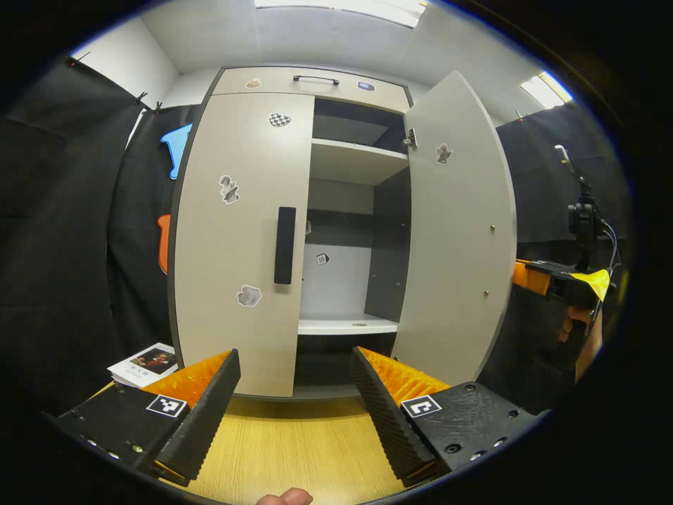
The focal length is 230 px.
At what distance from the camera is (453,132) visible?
303 millimetres

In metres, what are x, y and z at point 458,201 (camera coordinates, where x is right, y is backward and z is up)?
(0.207, -0.326, 0.094)

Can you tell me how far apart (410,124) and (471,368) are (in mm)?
563

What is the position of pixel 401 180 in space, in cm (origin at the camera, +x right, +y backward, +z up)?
(17.0, -52.9, 20.5)

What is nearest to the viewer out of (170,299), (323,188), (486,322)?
(486,322)

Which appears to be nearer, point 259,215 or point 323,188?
point 259,215

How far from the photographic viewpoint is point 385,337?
571mm

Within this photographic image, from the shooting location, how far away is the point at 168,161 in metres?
0.668

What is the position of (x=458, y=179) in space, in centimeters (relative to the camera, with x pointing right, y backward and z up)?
(20.9, -31.8, 13.7)

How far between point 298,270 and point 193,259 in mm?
199

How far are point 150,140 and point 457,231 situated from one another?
3.873ft

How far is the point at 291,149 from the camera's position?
38.6 centimetres

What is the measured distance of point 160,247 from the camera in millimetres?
669

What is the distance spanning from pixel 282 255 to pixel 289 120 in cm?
31.5

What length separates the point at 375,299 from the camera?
2.231 ft

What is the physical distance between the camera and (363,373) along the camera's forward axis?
11.8cm

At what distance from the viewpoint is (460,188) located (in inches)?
12.50

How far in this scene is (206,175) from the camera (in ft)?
1.132

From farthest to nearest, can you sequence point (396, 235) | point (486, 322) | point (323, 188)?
point (323, 188) > point (396, 235) > point (486, 322)

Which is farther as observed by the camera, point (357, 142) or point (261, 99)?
point (357, 142)

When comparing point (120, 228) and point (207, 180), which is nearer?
point (207, 180)

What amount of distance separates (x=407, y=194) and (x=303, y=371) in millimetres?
637

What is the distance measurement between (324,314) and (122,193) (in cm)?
98.7
